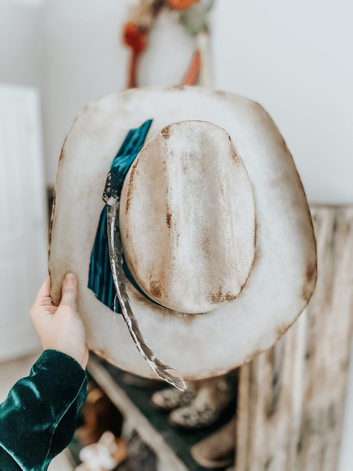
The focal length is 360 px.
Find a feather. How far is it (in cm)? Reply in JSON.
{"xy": [125, 302], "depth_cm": 45.3}
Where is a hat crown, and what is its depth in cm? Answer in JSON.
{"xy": [188, 218], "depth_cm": 41.3}
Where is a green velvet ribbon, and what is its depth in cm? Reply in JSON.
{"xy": [101, 239], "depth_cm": 48.1}
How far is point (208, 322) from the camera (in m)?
0.512
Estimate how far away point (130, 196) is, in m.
0.444
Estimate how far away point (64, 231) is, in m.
0.510
